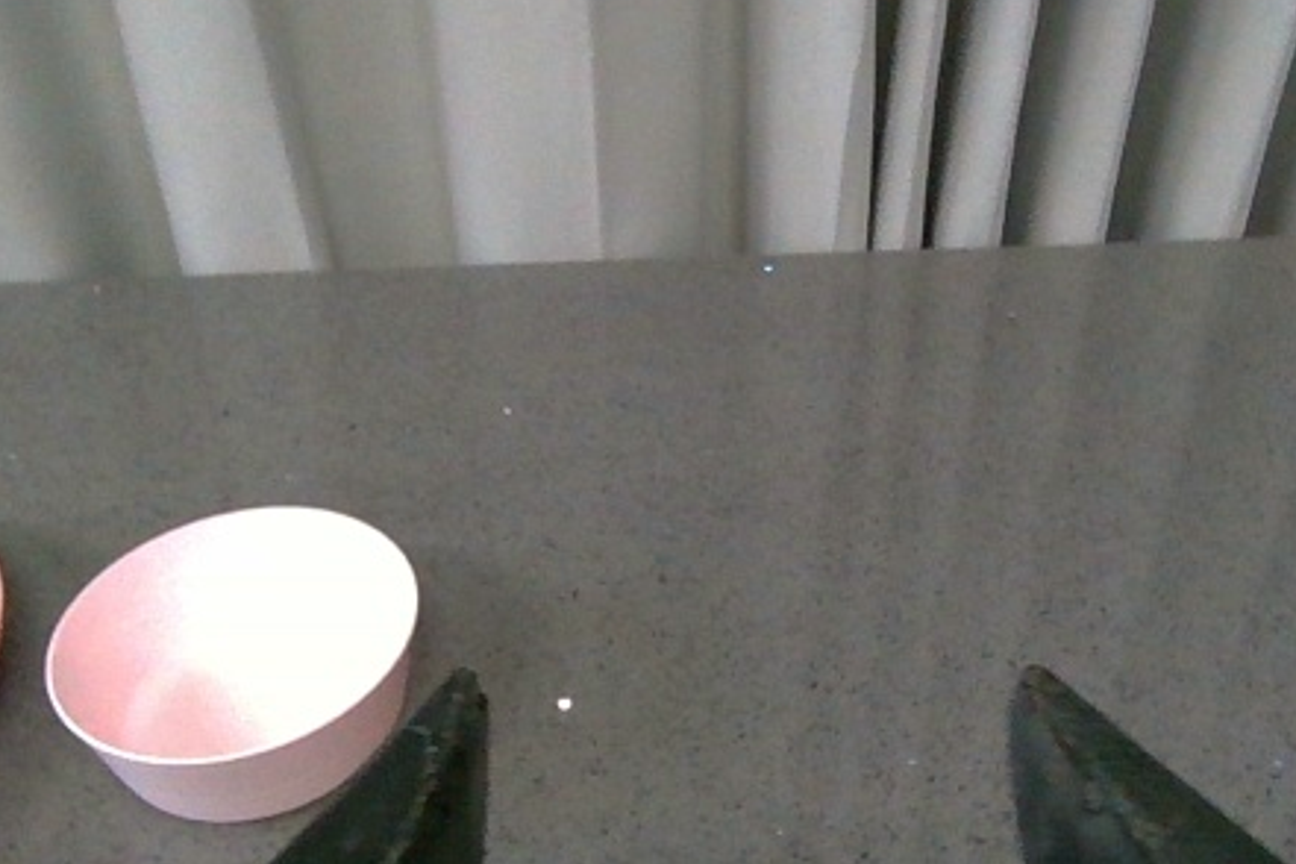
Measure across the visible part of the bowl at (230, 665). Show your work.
Physical size ≈ 11.9 cm
Edges: (120, 778), (371, 527)
Apparent size = sqrt((371 - 120)^2 + (778 - 527)^2) = 355 px
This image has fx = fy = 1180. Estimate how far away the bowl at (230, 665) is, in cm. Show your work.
Depth = focal length * physical size / apparent size = 1180 * 11.9 / 355 = 39.6 cm
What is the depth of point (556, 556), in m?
0.483
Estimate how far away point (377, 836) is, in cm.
7.7
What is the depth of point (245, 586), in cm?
43.6
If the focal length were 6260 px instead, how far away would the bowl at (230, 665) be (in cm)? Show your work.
Depth = focal length * physical size / apparent size = 6260 * 11.9 / 355 = 209.8 cm
